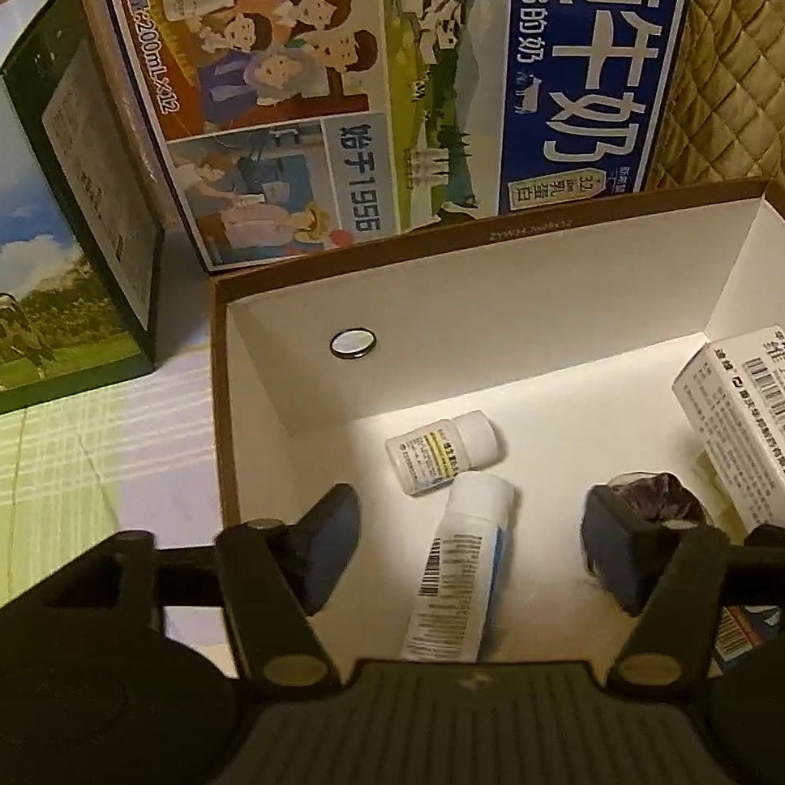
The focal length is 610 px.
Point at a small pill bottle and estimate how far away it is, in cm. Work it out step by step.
Position in the image: (429, 456)
Edge pixels: (395, 470), (495, 432)
Size in the image = √((495 − 395)² + (470 − 432)²) = 107 px
Real size ≈ 4.9 cm
Depth = focal length × real size / size in the image = 610 × 4.9 / 107 = 27.9 cm
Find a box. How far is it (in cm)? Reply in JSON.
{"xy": [366, 50], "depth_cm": 25.6}
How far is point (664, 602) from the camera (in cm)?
7.4
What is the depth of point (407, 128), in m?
0.30
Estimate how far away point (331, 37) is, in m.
0.25
